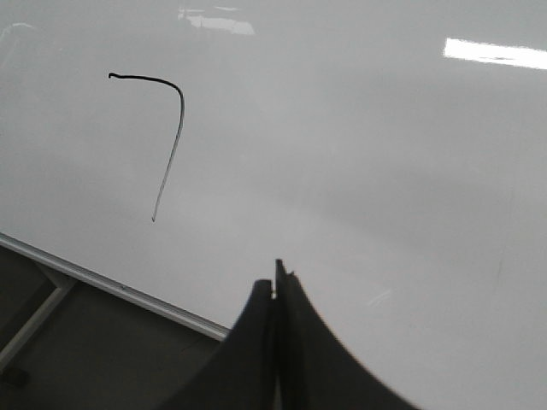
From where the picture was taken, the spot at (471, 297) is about 0.330 metres away.
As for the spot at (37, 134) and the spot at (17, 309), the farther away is the spot at (17, 309).
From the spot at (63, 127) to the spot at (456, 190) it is 0.414 metres.
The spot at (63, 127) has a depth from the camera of 0.479 metres.
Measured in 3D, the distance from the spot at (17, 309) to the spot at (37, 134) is 0.841 metres.
